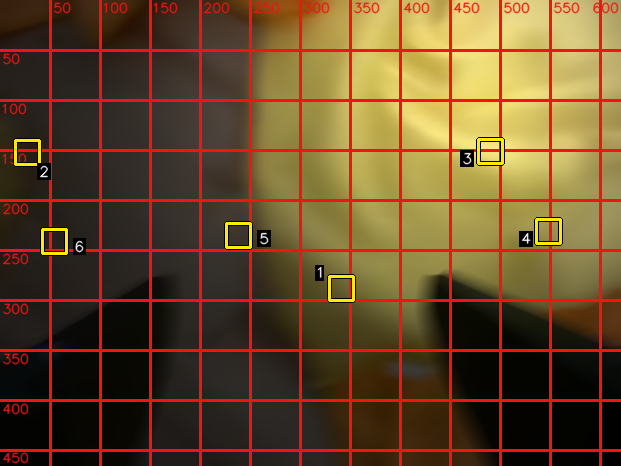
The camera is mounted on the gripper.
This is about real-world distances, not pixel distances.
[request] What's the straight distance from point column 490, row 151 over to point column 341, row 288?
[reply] 0.115 metres
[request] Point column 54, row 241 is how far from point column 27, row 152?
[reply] 0.058 metres
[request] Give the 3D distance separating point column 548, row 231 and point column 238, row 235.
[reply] 0.170 metres
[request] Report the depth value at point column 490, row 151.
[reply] 0.278 metres
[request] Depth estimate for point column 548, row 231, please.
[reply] 0.272 metres
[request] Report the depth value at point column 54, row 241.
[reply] 0.262 metres
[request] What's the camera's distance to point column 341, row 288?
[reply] 0.263 metres
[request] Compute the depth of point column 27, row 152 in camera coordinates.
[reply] 0.269 metres
